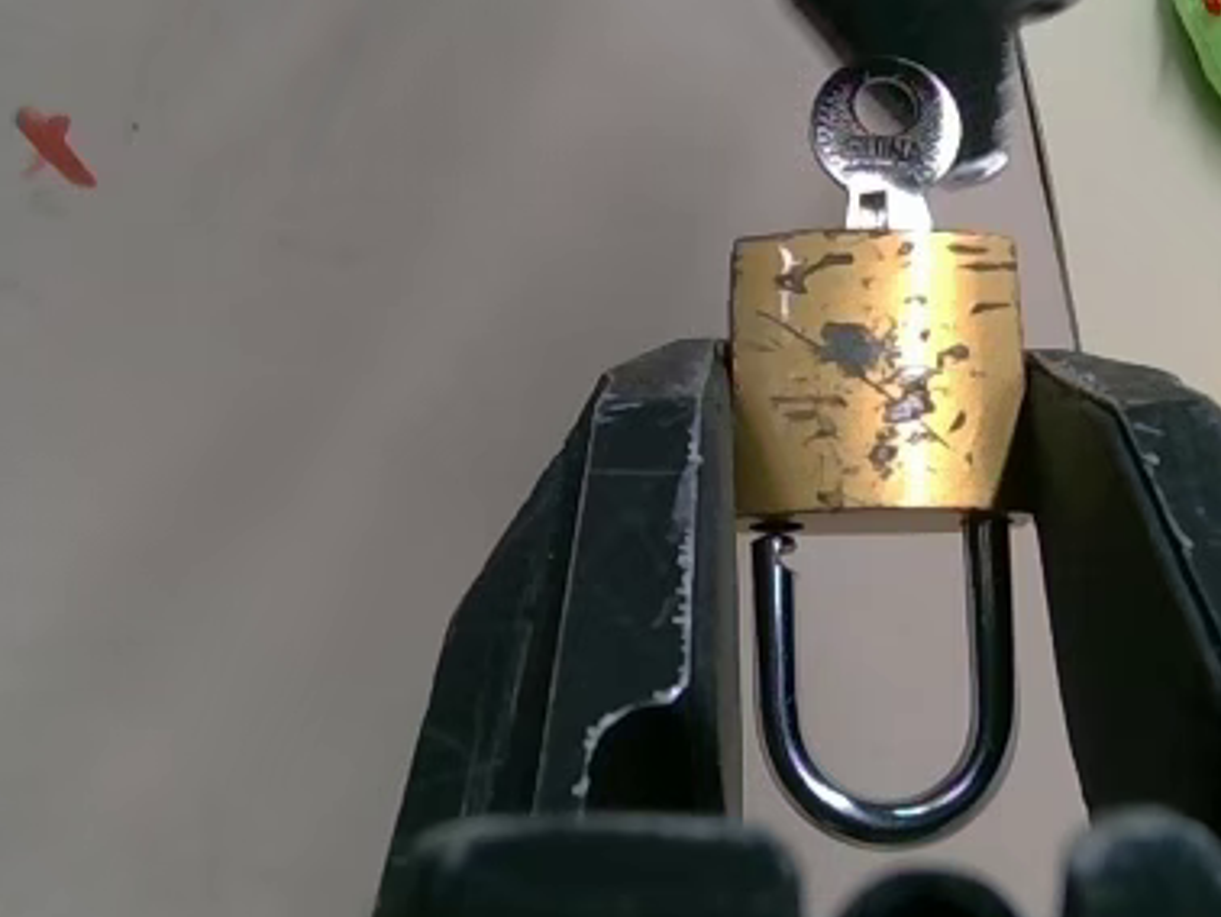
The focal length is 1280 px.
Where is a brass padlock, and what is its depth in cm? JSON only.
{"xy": [876, 327], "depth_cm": 10.0}
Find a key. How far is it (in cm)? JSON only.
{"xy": [883, 117], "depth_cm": 11.5}
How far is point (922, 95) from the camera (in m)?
0.11
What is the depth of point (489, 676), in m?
0.07
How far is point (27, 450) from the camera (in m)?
0.18
